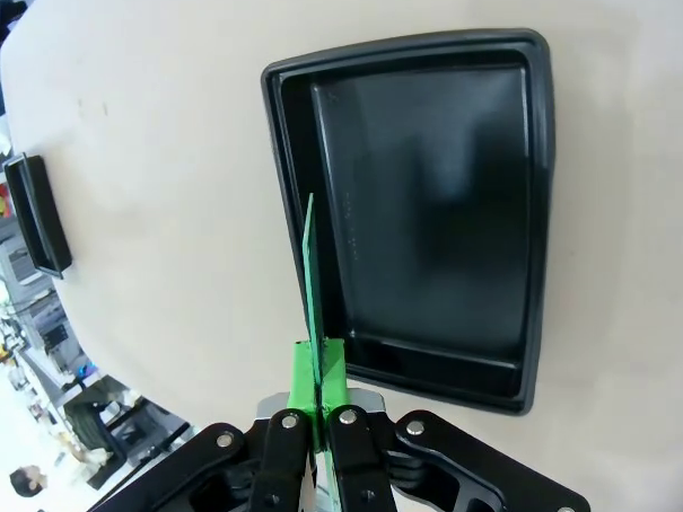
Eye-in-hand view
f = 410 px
[request] Say which is nearer to the lens: the spot at [484, 121] or the spot at [322, 182].
[reply] spot at [484, 121]
[request] Estimate how far from the lens the tray located at [522, 208] is. Use centimeters. Leave out the unit.
[reply] 18.4
[request] What's the distance to the spot at [256, 333] from the camera position in centimeters? Leave out the unit.
[reply] 33.1
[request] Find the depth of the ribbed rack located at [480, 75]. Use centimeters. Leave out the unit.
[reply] No ribbed rack in view.
